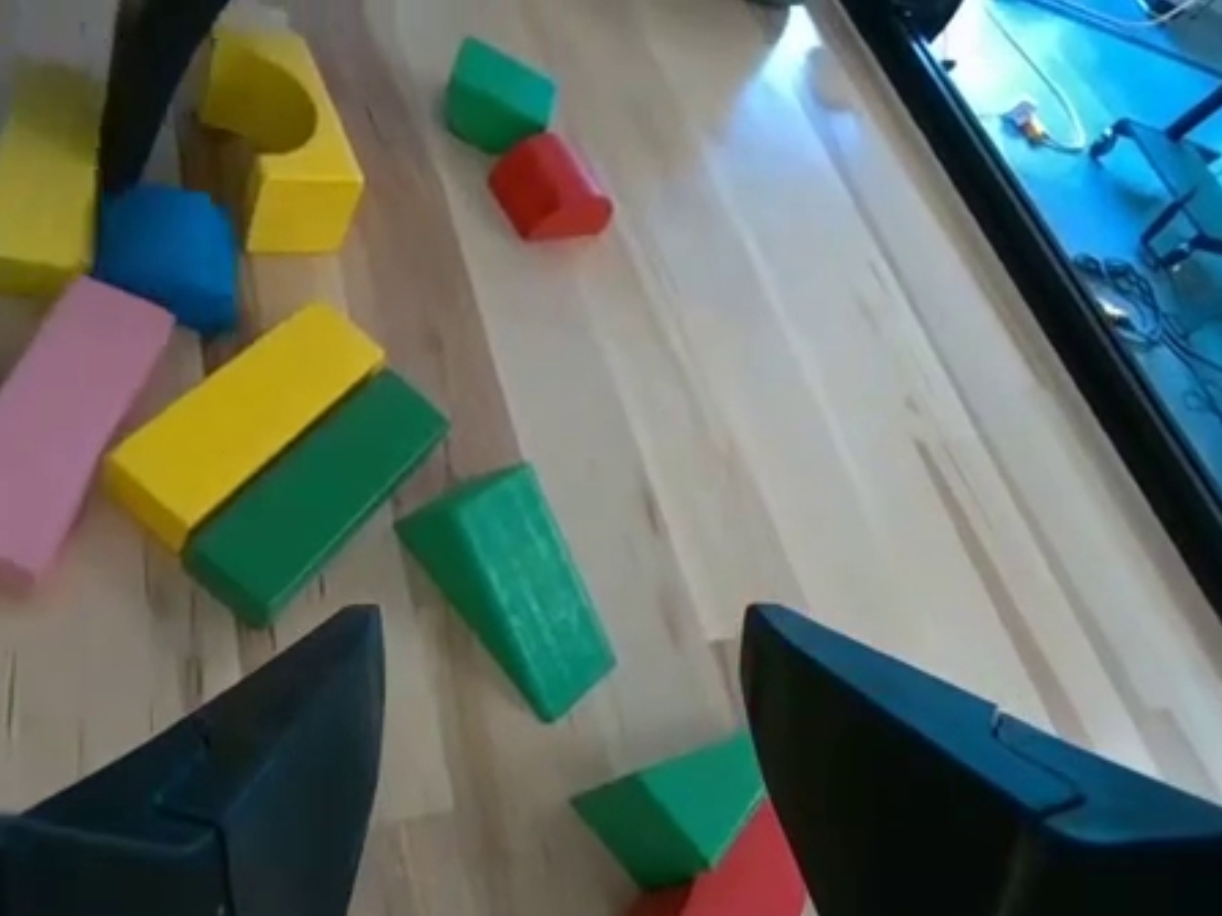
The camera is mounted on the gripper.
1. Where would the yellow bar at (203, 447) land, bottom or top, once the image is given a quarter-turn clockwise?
Top.
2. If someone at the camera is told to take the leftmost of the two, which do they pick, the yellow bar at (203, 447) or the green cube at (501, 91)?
The yellow bar.
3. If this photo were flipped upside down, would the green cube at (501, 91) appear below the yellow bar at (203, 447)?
Yes.
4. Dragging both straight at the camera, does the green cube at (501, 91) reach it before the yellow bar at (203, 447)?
No.
